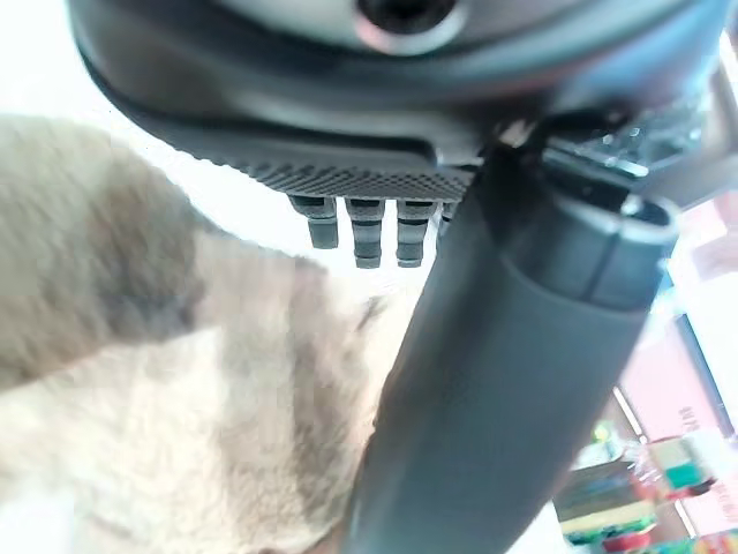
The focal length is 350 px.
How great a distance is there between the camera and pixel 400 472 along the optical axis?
2.59 inches

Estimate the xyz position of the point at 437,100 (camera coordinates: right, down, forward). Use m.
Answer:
(0.007, -0.026, 0.047)

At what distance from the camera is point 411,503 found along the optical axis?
2.62 inches

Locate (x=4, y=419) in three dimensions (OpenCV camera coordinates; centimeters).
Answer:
(-9.6, 3.2, 8.6)

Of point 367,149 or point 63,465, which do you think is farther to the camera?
point 63,465

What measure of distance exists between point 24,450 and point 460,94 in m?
0.127

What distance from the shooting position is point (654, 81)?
0.144 ft

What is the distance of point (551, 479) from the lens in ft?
0.199

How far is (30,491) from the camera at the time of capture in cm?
8.5

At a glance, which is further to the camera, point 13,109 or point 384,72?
point 13,109

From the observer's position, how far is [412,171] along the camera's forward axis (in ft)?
0.220

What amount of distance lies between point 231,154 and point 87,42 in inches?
0.91

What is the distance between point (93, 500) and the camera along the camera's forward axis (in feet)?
0.298

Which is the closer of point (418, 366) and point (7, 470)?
point (418, 366)

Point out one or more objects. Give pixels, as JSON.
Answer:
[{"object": "tan cloth", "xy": [174, 404]}]

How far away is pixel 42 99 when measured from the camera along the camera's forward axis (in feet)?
0.328
